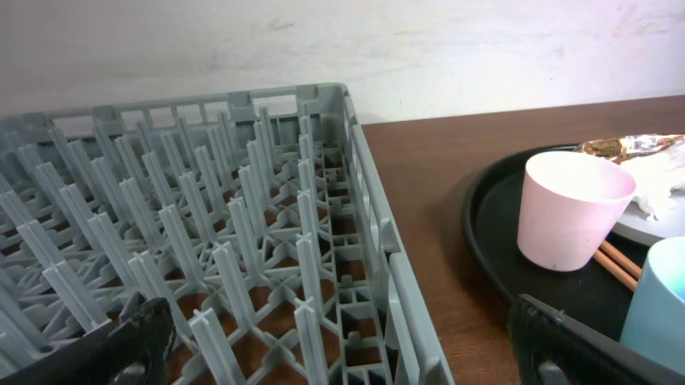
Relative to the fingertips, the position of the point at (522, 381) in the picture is lower.
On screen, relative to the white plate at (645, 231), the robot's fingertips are lower.
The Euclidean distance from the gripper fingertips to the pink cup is 29.0 centimetres.
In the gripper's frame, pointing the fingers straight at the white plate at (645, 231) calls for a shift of 29.1 centimetres right and 10.6 centimetres down.
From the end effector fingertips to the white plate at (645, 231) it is 37.5 centimetres.
